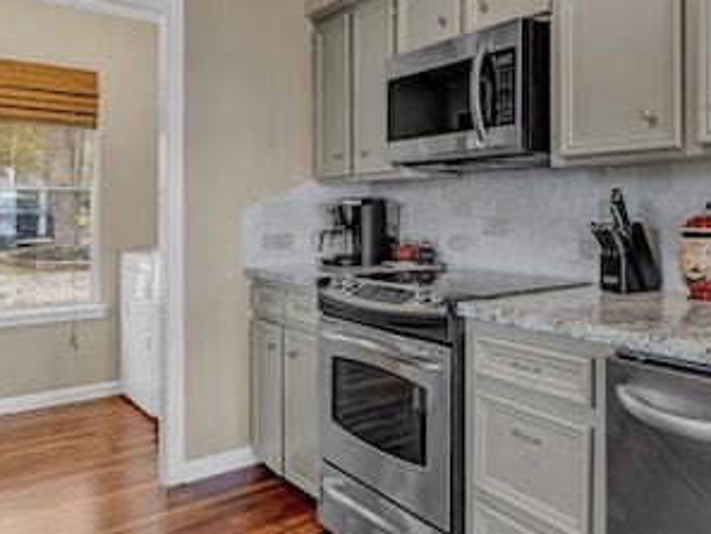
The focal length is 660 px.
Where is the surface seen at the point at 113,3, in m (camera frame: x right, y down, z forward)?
(-0.98, -1.14, 3.06)

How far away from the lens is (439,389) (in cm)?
193

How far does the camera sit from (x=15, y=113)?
4442 mm

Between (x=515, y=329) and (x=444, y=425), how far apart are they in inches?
16.1

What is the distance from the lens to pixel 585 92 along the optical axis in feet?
6.02

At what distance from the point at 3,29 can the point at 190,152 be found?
6.39 ft

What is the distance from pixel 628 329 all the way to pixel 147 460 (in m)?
2.82

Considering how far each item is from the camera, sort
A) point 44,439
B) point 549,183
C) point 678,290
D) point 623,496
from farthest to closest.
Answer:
point 44,439, point 549,183, point 678,290, point 623,496

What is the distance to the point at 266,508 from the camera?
293cm

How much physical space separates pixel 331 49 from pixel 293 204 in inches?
31.5

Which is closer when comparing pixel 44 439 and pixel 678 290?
pixel 678 290

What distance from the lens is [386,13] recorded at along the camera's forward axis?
2.79 meters

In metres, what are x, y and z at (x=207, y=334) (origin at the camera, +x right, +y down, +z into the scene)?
(-0.63, 0.30, 3.31)

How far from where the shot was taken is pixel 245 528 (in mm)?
2774

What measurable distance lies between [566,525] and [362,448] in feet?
2.98

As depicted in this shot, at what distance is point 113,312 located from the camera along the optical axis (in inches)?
191

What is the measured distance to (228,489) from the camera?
3169 millimetres

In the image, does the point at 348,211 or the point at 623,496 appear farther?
the point at 348,211

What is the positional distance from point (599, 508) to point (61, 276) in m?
4.07

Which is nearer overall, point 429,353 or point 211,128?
point 429,353

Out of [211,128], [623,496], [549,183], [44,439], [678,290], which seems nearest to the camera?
[623,496]

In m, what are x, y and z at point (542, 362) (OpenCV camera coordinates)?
(0.48, 0.24, 1.62)

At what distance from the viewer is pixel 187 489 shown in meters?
3.21
